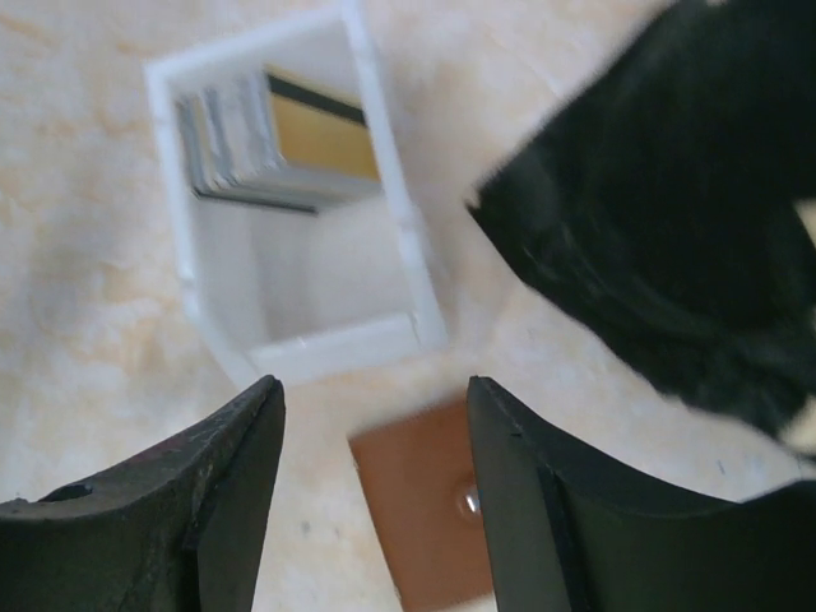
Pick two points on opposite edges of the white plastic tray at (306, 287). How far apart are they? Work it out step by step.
Real size ≈ 18.2 cm
Edge pixels: (240, 35), (334, 372)
Size in the image = √((334 − 240)² + (372 − 35)²) = 350 px
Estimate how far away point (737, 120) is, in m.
0.198
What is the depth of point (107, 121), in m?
0.383
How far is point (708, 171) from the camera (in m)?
0.208
